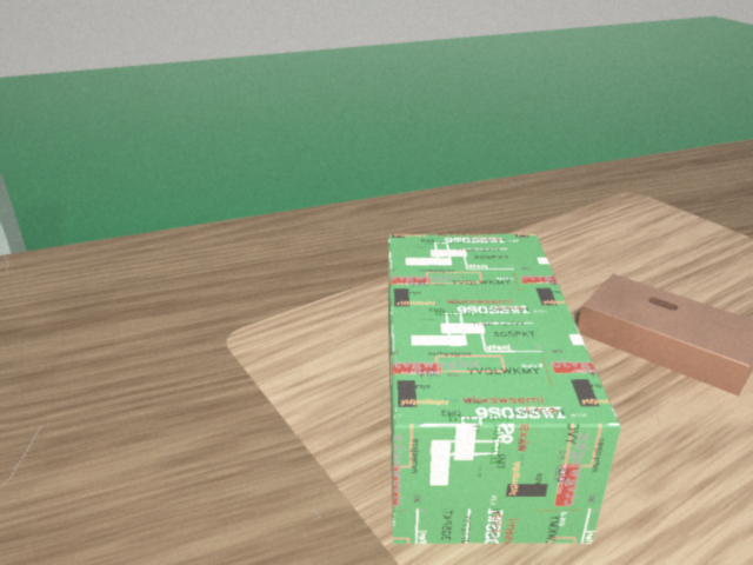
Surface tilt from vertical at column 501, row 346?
90 degrees
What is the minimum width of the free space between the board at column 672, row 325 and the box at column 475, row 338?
3 centimetres
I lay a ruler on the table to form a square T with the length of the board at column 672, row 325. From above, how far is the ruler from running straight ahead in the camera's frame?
39 degrees
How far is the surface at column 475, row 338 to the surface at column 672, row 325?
14 centimetres
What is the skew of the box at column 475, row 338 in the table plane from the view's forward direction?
0 degrees
